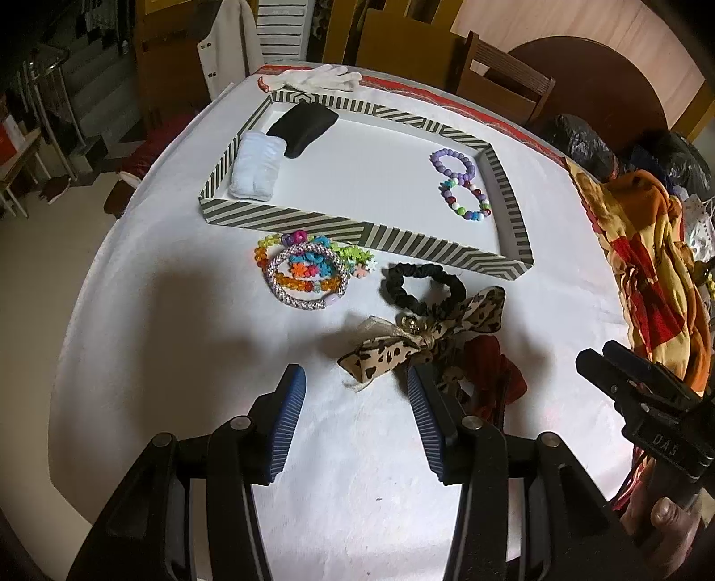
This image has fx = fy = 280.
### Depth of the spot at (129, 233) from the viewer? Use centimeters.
About 20.5 centimeters

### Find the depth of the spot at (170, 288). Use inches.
About 7.7 inches

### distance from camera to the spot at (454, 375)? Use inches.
About 7.6 inches

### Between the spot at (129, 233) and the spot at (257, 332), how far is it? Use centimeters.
About 18.5 centimeters

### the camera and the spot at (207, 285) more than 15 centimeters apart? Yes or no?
Yes

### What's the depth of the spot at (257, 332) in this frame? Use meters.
About 0.200 meters

